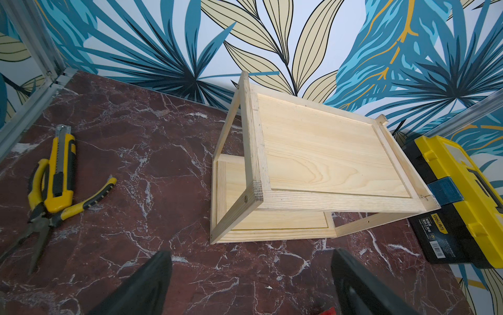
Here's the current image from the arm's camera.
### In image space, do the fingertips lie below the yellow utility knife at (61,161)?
yes

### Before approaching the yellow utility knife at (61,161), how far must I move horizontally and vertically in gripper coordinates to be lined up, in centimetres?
32 centimeters left, 5 centimeters down

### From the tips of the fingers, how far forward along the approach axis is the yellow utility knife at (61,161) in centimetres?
20 centimeters

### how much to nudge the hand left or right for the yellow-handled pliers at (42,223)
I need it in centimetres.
31 centimeters left

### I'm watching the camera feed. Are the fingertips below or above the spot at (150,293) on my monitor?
above

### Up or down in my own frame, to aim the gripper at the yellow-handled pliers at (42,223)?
down

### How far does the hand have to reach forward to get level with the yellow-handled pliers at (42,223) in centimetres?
13 centimeters

